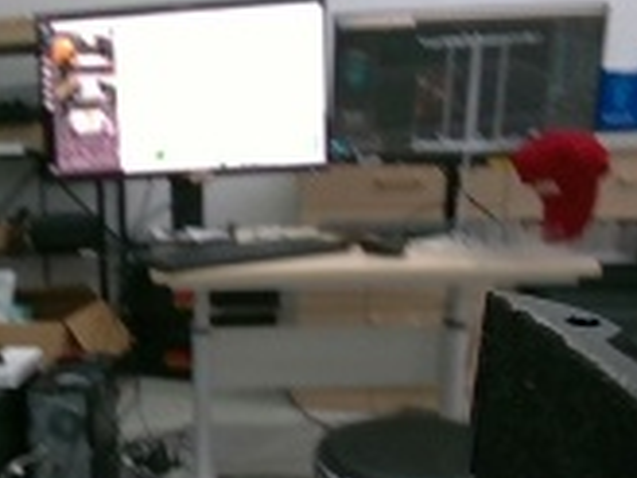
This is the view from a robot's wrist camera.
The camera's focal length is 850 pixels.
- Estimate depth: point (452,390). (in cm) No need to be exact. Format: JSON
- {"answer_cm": 202}
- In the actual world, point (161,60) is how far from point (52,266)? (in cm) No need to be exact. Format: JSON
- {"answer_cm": 154}
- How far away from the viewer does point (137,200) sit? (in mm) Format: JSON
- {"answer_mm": 3328}
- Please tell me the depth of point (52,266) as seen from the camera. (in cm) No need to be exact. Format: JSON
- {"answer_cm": 313}
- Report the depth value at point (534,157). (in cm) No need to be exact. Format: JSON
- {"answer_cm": 165}
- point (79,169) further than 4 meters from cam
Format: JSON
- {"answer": false}
